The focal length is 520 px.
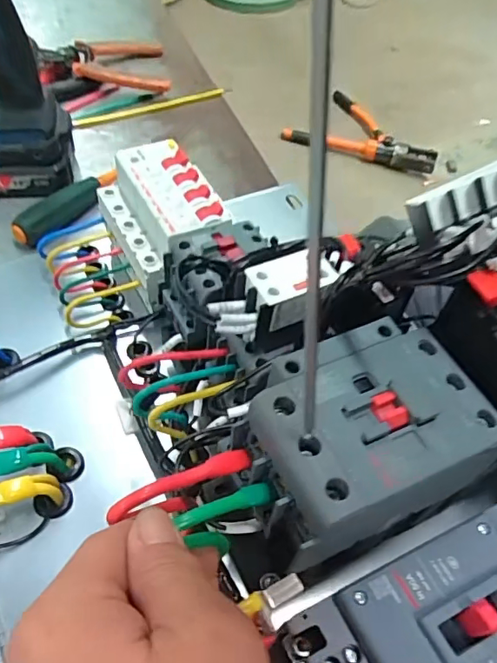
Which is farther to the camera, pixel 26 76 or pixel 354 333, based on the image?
pixel 26 76

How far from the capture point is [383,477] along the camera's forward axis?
0.621ft

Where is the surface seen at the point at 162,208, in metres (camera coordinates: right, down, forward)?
(-0.054, -0.068, 0.348)

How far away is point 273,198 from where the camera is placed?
1.573 ft

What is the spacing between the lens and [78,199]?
452 millimetres

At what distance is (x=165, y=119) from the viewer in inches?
22.20

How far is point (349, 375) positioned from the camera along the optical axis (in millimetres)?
221

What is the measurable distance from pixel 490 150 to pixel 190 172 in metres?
1.565

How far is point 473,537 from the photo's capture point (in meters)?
0.222

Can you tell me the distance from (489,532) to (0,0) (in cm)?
44.2

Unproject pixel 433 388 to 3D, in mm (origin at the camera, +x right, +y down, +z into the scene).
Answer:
(78, 29, 219)

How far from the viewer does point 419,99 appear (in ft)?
6.261

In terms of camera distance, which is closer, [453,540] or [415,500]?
[415,500]

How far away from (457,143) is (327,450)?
1669 mm

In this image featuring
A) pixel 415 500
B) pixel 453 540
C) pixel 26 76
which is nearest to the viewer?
pixel 415 500

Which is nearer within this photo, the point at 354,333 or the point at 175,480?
the point at 175,480

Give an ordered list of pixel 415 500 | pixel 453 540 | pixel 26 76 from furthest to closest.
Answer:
pixel 26 76 → pixel 453 540 → pixel 415 500

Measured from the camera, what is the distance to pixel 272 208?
47.5 centimetres

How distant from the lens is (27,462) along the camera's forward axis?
0.897ft

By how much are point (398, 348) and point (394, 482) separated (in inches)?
2.59

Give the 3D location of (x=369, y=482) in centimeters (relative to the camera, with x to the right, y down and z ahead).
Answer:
(4.6, 6.0, 18.7)

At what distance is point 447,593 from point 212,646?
13.2cm

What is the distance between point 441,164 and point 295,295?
1487mm
